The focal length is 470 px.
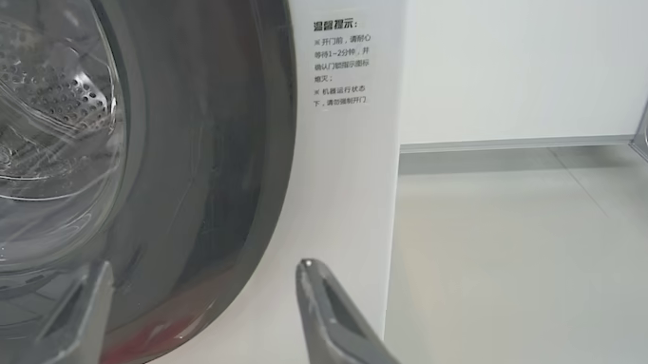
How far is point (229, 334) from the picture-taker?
37.7 centimetres

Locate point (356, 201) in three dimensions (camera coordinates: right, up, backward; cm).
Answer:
(2.1, -1.4, -32.4)

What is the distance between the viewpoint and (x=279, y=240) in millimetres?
332

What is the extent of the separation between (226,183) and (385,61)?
0.364ft

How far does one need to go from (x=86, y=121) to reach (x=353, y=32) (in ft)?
0.618

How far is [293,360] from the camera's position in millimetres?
402

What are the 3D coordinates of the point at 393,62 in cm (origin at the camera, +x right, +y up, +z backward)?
(3.6, 6.4, -28.1)

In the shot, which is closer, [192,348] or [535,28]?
[192,348]

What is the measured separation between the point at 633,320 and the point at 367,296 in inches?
19.73

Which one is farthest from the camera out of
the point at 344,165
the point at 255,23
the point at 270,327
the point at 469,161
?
the point at 469,161

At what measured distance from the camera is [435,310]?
71.3 centimetres

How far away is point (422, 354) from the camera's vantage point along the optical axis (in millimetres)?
642

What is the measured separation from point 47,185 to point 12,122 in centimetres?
5.4

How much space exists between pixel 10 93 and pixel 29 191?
2.92 inches

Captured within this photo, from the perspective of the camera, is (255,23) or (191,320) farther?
(191,320)

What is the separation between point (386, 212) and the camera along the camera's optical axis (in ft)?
1.086

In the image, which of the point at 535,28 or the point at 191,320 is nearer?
the point at 191,320

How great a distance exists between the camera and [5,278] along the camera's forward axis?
1.039 ft

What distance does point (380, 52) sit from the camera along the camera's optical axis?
277mm

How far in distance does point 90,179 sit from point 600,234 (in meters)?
0.820

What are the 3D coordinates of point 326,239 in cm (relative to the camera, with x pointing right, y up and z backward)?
(0.2, -4.1, -33.7)

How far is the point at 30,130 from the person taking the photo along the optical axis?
1.068 ft

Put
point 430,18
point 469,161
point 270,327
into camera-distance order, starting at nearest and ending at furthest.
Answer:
point 270,327 → point 430,18 → point 469,161
